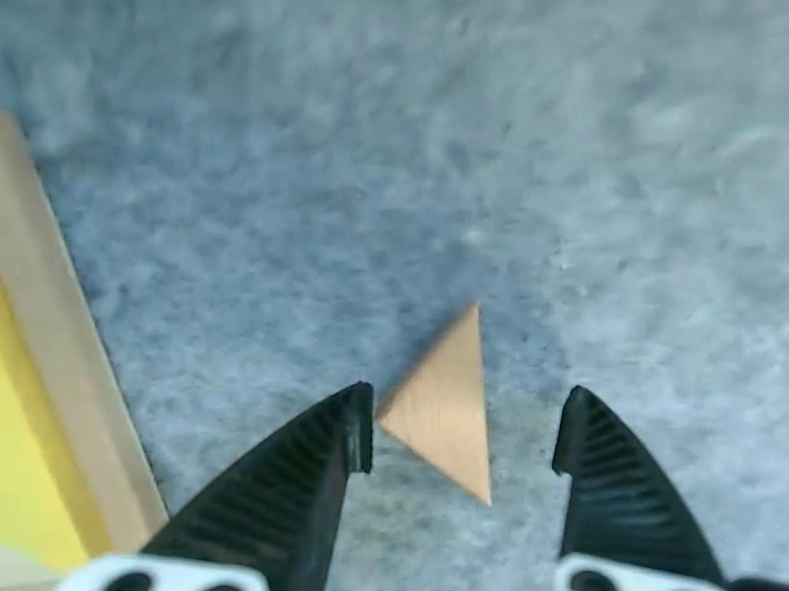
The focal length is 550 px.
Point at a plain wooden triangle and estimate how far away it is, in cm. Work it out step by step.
Position in the image: (445, 419)
Endpoints: (377, 411), (485, 404)
Size in the image = √((485 − 377)² + (411 − 404)²) = 108 px
Actual size ≈ 2.4 cm
Depth = focal length × actual size / size in the image = 550 × 2.4 / 108 = 12.2 cm
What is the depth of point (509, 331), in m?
0.124
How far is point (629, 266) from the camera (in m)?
0.120
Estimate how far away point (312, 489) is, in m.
0.091
